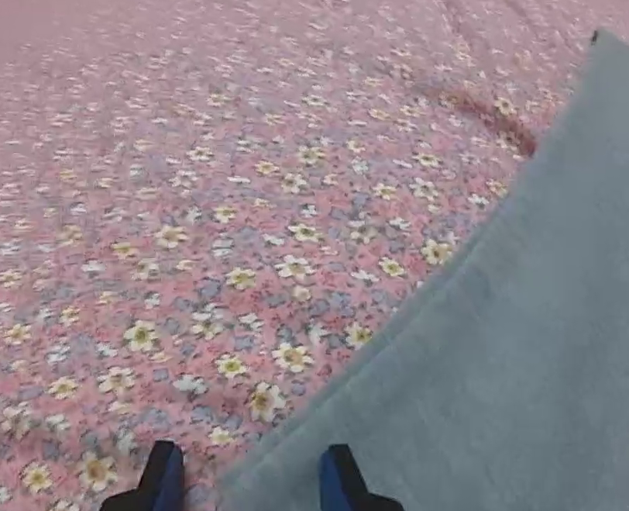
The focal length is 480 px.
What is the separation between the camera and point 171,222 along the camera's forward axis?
0.530 feet

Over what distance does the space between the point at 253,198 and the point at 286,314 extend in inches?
1.99

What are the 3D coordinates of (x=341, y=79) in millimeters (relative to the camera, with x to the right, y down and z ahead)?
(15, -87, 224)

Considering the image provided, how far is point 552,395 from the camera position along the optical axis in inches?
5.00

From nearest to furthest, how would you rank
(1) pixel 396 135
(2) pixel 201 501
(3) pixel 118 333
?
(2) pixel 201 501 → (3) pixel 118 333 → (1) pixel 396 135

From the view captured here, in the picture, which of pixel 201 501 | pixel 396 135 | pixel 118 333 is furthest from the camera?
pixel 396 135

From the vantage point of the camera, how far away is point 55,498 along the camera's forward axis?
98 mm

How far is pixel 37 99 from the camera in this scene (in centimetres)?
23.5

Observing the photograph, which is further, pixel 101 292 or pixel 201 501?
pixel 101 292

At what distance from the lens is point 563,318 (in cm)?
14.3

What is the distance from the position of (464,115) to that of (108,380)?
0.597 feet

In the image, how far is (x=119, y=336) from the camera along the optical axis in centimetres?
13.2

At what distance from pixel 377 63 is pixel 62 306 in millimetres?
190

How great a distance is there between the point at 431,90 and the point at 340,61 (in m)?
0.05

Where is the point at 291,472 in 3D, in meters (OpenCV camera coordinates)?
(-0.005, 0.052, 0.107)

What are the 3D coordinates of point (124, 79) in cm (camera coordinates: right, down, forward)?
(-10.0, -10.1, 23.7)

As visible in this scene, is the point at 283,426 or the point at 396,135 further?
the point at 396,135

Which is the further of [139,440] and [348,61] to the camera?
[348,61]

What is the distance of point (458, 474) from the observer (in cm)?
11.0

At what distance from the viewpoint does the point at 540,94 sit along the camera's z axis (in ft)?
0.74

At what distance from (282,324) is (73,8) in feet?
1.27

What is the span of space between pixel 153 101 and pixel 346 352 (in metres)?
0.16

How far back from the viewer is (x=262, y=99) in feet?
0.70
